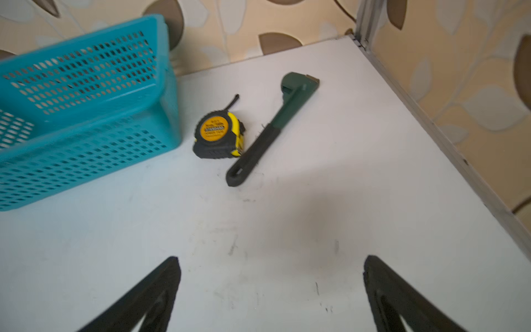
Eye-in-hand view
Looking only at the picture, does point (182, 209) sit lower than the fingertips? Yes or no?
no
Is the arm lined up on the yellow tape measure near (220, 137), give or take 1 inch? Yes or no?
no
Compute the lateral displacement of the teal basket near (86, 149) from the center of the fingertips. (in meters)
left by 0.23 meters
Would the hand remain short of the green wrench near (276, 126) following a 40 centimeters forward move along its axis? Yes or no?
no
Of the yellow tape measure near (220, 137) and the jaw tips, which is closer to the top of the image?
the yellow tape measure near (220, 137)
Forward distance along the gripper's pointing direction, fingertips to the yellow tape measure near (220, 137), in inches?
about 7 inches
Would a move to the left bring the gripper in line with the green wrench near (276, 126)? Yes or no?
no
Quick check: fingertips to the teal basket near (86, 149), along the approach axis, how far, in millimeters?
about 154 millimeters
